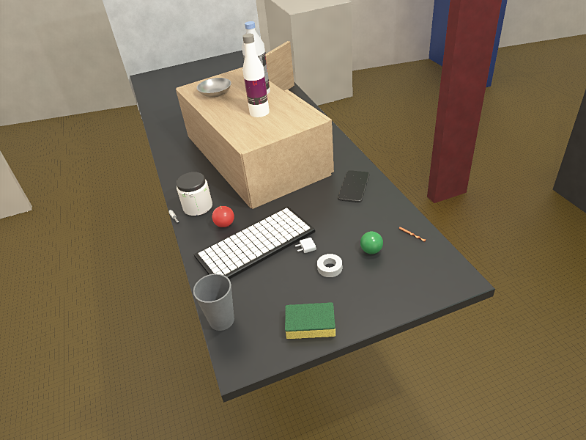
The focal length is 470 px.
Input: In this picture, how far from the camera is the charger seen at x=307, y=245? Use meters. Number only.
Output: 1.22
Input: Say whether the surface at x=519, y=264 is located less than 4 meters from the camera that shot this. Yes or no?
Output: Yes
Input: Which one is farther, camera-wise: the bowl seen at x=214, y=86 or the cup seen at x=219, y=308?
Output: bowl
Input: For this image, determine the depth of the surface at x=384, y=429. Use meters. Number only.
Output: 1.79
